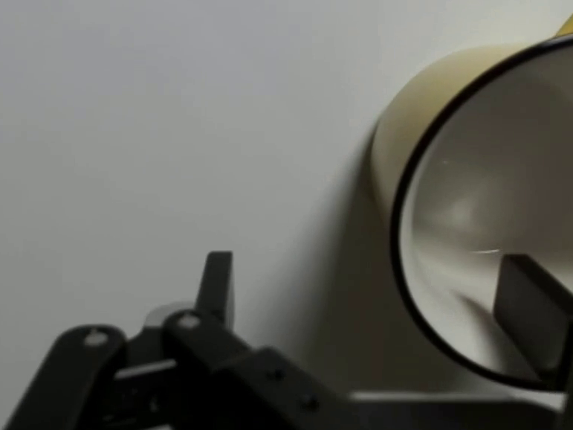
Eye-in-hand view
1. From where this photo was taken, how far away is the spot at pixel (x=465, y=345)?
About 147 mm
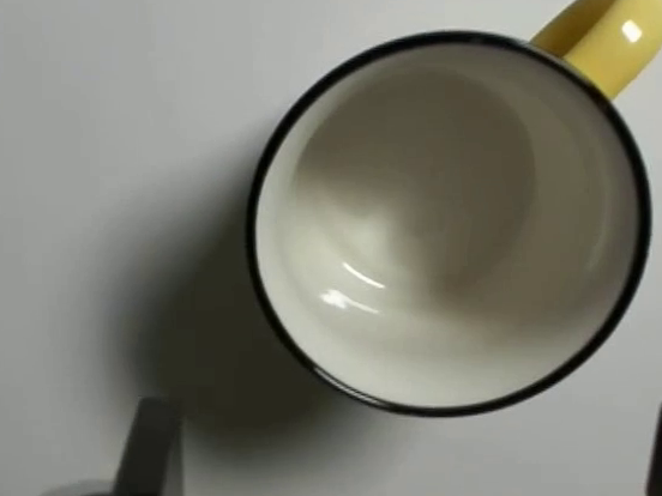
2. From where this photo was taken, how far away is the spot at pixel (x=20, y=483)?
About 336 mm
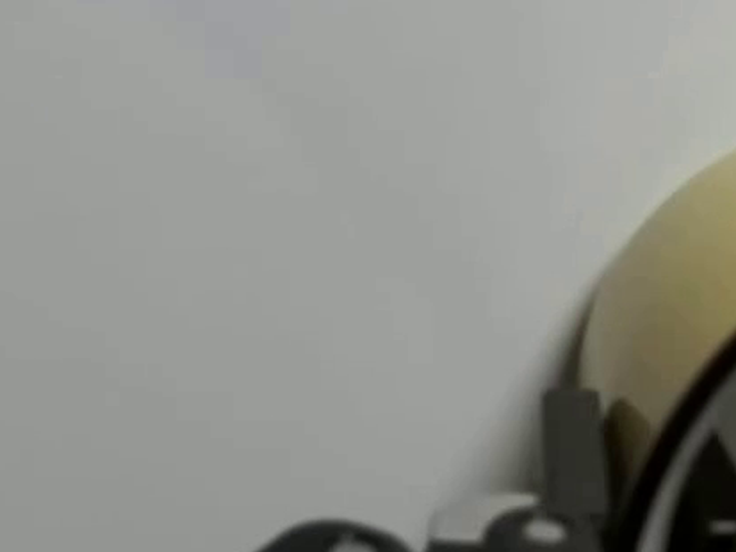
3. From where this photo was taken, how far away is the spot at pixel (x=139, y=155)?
About 208 mm
